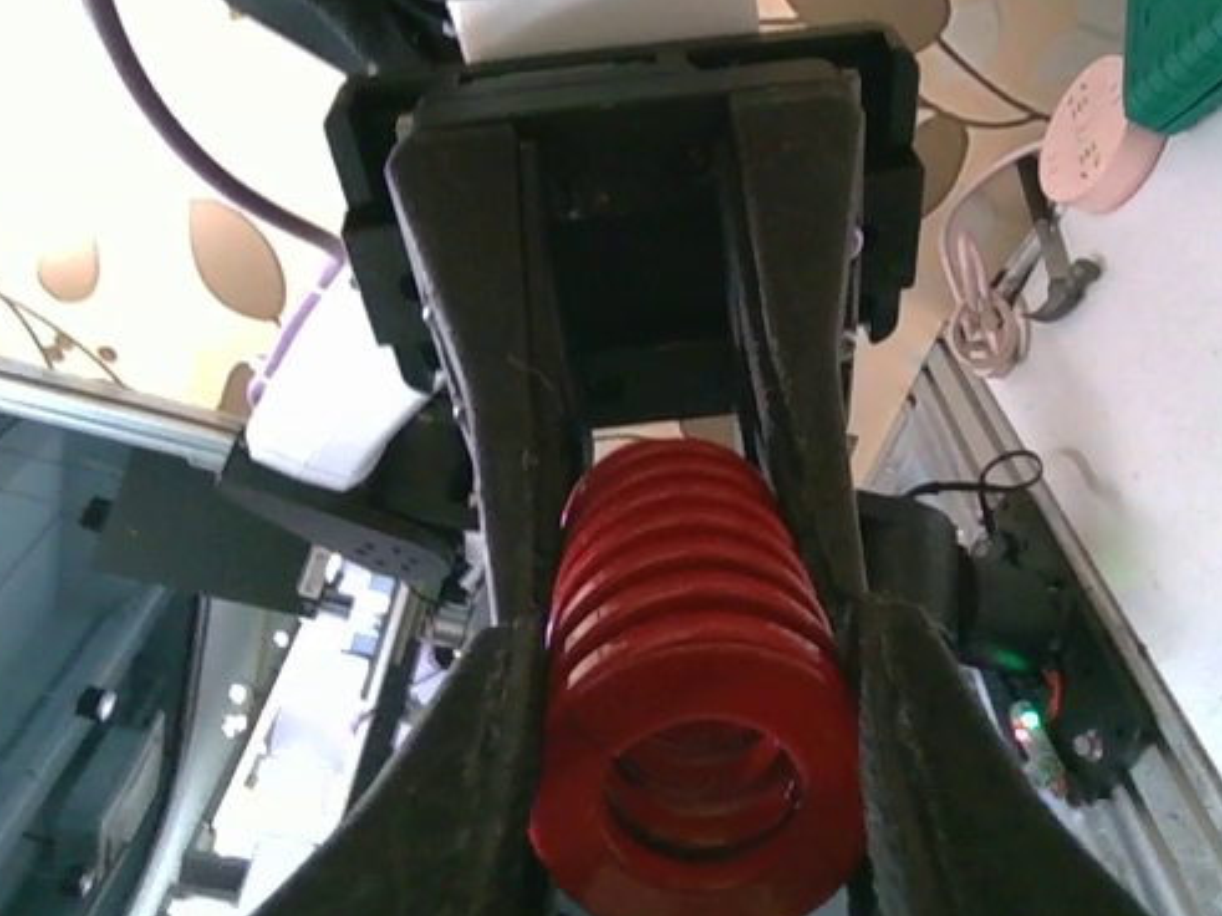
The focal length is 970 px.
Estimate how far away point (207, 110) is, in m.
0.707
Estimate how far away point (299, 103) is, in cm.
70.3
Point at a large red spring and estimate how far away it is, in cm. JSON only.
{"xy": [698, 802], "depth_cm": 9.1}
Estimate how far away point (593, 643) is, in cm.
8.6
